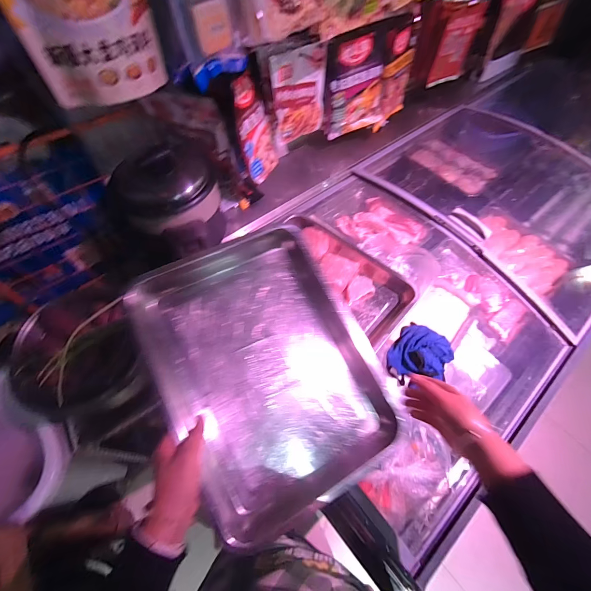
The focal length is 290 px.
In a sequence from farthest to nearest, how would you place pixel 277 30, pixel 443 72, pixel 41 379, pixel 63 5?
pixel 443 72
pixel 41 379
pixel 277 30
pixel 63 5

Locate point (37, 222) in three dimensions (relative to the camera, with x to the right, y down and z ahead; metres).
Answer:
(-0.572, -0.163, 0.649)

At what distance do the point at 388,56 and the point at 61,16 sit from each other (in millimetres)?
799

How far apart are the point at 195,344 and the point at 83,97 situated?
401 millimetres

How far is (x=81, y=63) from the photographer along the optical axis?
0.403m

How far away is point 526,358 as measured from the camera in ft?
2.791

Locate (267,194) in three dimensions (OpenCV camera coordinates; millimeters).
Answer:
(-82, -291, 843)

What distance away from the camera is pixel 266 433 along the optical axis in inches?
17.39

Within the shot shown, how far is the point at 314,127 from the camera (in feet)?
2.688

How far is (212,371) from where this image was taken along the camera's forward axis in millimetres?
443

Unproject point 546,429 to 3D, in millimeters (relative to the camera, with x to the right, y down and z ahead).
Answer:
(1311, 703, 1527)

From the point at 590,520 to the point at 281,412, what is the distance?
6.254ft

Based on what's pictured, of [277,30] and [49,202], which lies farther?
[49,202]

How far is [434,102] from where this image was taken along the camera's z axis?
1.164 metres

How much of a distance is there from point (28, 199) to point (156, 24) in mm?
430

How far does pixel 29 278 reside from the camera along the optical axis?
0.716 meters

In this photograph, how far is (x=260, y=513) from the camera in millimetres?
395

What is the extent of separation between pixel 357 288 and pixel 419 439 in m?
0.357

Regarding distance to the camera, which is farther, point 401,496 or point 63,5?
point 401,496

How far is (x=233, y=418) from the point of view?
0.435 m

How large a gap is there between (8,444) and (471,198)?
1.849m

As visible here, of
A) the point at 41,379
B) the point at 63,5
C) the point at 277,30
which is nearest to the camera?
the point at 63,5

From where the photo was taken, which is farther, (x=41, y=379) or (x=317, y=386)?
(x=41, y=379)
